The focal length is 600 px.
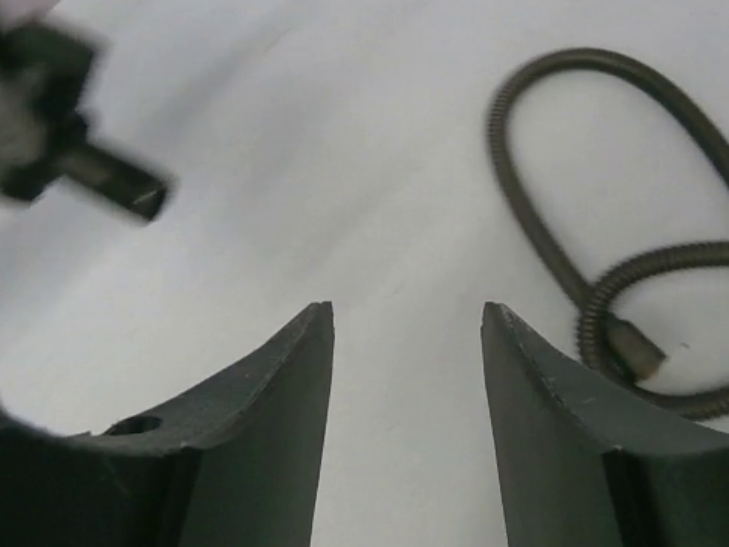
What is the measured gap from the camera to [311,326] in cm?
12.7

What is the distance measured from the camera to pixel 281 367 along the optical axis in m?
0.102

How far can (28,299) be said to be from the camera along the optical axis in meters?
0.445

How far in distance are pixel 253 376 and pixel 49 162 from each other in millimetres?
153

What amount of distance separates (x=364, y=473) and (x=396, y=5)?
33.7 cm

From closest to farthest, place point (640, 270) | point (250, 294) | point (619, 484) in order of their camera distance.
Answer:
point (619, 484)
point (640, 270)
point (250, 294)

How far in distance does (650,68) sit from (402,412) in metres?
0.252

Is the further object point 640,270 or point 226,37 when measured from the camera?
point 226,37

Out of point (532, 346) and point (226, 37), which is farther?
point (226, 37)

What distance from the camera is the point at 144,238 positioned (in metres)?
0.432

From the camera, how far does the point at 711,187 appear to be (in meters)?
0.313

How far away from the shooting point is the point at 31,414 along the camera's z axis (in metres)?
0.403

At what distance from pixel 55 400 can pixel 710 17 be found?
49.0 centimetres

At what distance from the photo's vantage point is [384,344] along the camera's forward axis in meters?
0.341

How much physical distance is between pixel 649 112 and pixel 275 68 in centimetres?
27.5

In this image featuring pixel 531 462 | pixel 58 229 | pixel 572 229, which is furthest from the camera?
pixel 58 229

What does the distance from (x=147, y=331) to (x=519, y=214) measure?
24.9cm

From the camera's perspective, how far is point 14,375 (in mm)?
421

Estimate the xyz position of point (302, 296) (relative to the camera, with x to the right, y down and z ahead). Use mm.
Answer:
(-38, 14, 371)

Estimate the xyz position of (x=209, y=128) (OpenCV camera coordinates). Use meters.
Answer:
(-0.117, -0.110, 0.454)

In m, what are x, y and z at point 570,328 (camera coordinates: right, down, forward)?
(0.110, 0.029, 0.309)

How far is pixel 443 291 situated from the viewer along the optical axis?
341mm

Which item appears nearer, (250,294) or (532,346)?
(532,346)
